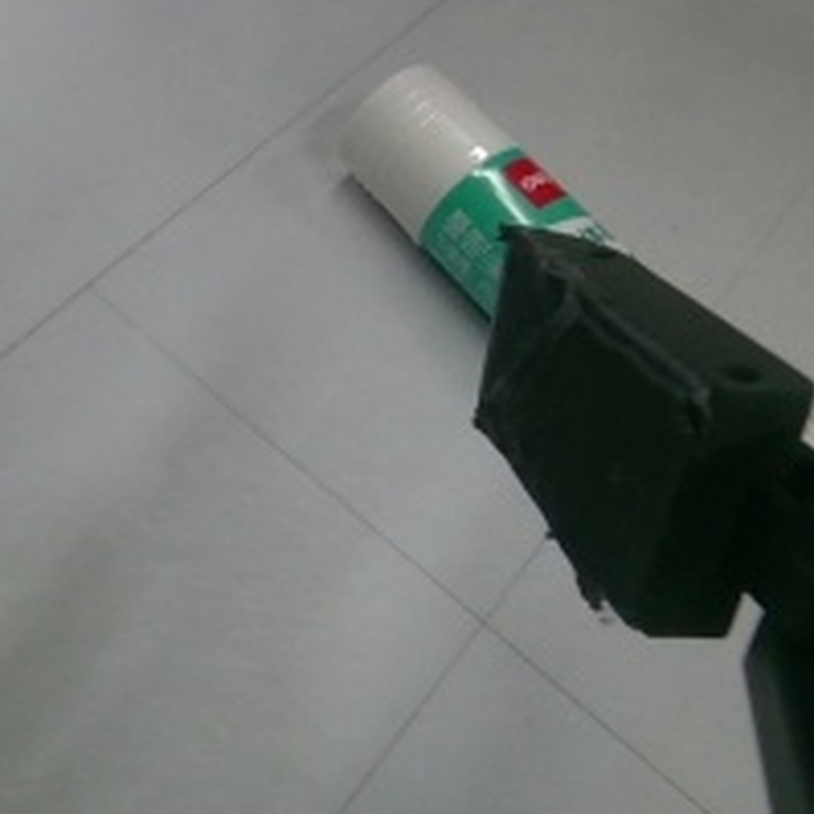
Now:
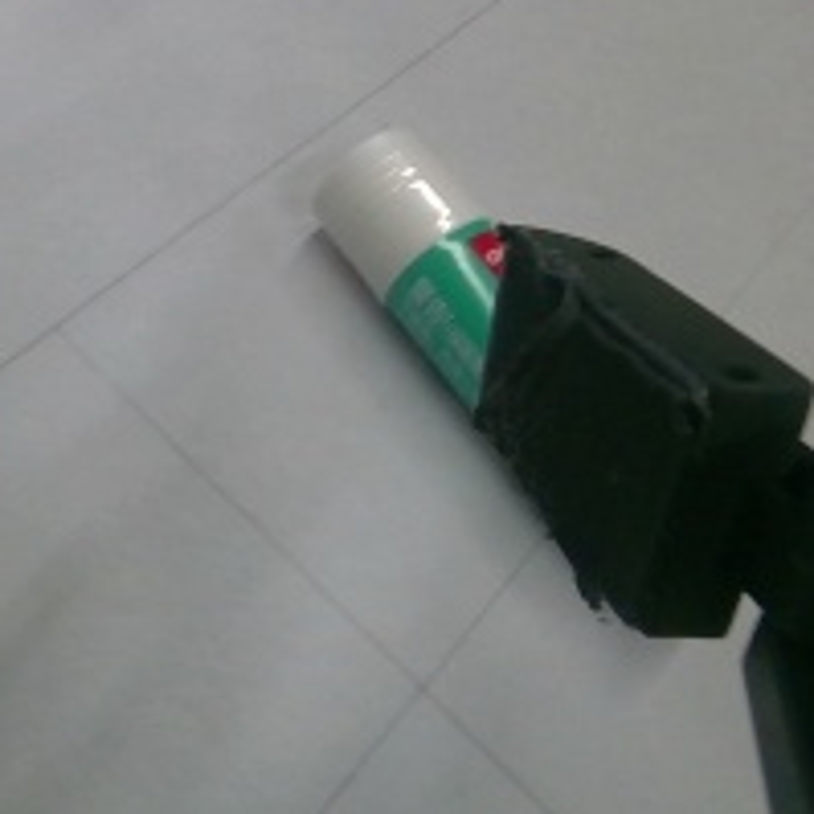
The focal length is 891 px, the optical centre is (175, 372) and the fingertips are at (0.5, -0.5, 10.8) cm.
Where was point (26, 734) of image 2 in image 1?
[84, 683]
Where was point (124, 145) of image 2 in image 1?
[146, 104]
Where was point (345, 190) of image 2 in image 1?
[372, 131]
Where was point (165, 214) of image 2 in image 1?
[192, 169]
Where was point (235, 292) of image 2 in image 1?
[267, 241]
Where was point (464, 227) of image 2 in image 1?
[498, 155]
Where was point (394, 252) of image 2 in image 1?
[427, 187]
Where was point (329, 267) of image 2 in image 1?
[361, 211]
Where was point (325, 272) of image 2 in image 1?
[357, 215]
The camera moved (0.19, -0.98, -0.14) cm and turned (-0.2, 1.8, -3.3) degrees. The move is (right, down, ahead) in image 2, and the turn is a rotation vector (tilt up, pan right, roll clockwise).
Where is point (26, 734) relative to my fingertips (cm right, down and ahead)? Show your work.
Same point in image 1: (84, 683)
Lens distortion: small
Corrected for the turn = (84, 683) rotated by (0.2, -1.8, 3.3) degrees = (38, 674)
Disparity in y = 674 - 734 = -60 px
Pixels from centre = 674 - 372 = 302 px
Depth = (focal length * move down - pixels from centre * move ahead) / disparity = (891 * (-0.98) - 302 * (-0.14)) / (-60) = (-873.18 - (-42.28)) / (-60) = -830.9 / (-60) = 13.8 cm
Right of the camera = (x - centre x) * depth / focal length = (26 - 175) * 13.8 / 891 = -2.3 cm
Down from the camera = (y - centre y) * depth / focal length = (734 - 372) * 13.8 / 891 = 5.6 cm
Offset = (right, down, depth) - fingertips = (-2.3, 5.6, 13.8) - (0.5, -0.5, 10.8) = (-2.8, 6.1, 3.0) cm
Would the fingertips close on that exact spot? no
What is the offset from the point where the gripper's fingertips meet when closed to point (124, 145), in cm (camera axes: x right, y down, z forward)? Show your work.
Same point in image 1: (146, 104)
Lens distortion: small
Corrected for the turn = (146, 104) rotated by (0.2, -1.8, 3.3) degrees = (134, 98)
Disparity in y = 98 - 145 = -47 px
Pixels from centre = 98 - 372 = -274 px
Depth = (focal length * move down - pixels from centre * move ahead) / disparity = (891 * (-0.98) - (-274) * (-0.14)) / (-47) = (-873.18 - 38.36) / (-47) = -911.54 / (-47) = 19.4 cm
Right of the camera = (x - centre x) * depth / focal length = (124 - 175) * 19.4 / 891 = -1.1 cm
Down from the camera = (y - centre y) * depth / focal length = (145 - 372) * 19.4 / 891 = -4.9 cm
Offset = (right, down, depth) - fingertips = (-1.1, -4.9, 19.4) - (0.5, -0.5, 10.8) = (-1.6, -4.4, 8.6) cm
Would the fingertips close on that exact spot? no
